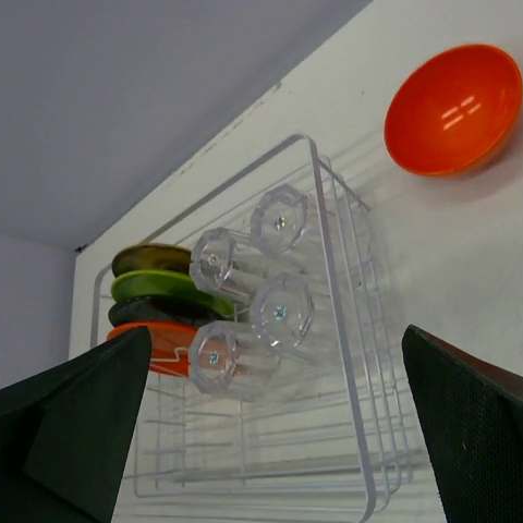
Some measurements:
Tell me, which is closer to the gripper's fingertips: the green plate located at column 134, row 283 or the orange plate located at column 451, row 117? the orange plate
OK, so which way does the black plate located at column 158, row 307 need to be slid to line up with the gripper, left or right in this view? right
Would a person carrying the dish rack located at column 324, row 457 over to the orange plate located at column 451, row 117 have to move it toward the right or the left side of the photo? right
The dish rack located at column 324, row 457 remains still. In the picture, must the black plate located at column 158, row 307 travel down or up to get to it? down
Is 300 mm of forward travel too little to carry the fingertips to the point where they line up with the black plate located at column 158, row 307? nope
